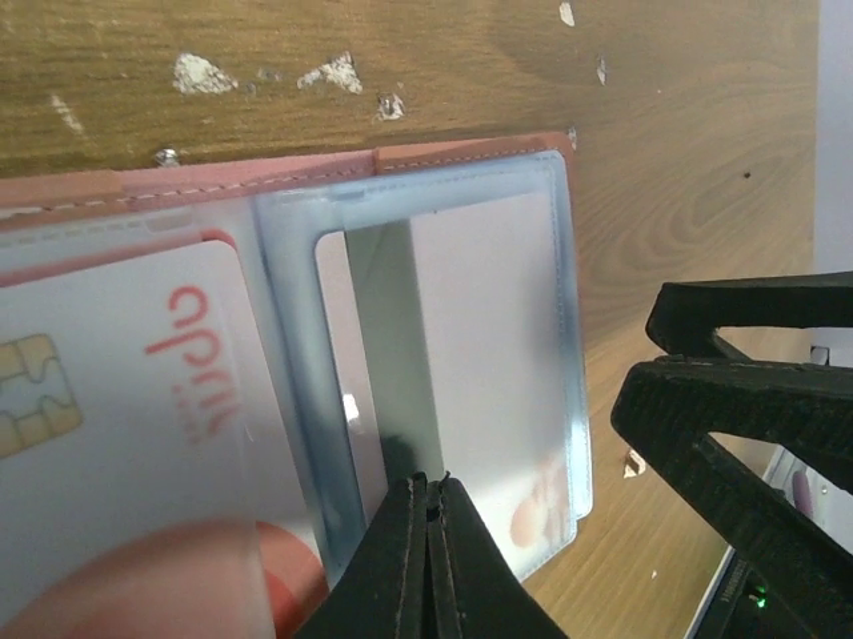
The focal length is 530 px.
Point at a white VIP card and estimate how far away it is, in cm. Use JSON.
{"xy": [140, 418], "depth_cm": 6.2}
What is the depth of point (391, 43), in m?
0.10
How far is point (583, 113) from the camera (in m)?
0.15
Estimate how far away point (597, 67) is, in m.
0.15
